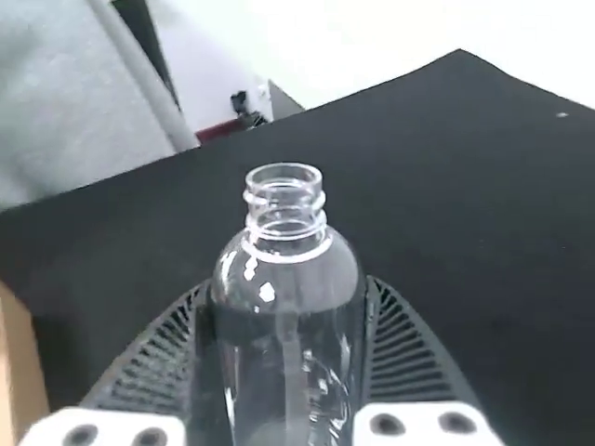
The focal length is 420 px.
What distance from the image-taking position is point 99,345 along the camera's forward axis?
0.994 feet

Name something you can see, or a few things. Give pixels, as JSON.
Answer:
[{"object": "clear open-necked bottle", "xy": [284, 233]}]

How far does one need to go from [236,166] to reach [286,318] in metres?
0.33

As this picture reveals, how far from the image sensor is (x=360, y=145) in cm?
41.3

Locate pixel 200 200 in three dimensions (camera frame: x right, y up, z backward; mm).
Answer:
(-87, 18, -399)

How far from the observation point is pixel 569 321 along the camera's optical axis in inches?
9.87

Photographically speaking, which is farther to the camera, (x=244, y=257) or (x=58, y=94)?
(x=58, y=94)

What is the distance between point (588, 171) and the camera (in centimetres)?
33.2

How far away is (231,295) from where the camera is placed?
113mm

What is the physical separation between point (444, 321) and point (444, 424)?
8.08 inches

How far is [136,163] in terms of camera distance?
1.569ft

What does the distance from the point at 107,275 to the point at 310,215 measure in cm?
29.2

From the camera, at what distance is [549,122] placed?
383 millimetres

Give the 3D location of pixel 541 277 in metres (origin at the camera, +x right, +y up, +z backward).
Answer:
(0.162, -0.038, -0.275)

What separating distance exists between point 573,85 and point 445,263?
0.26 meters

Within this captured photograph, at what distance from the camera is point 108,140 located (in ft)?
1.50

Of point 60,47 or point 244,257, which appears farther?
point 60,47
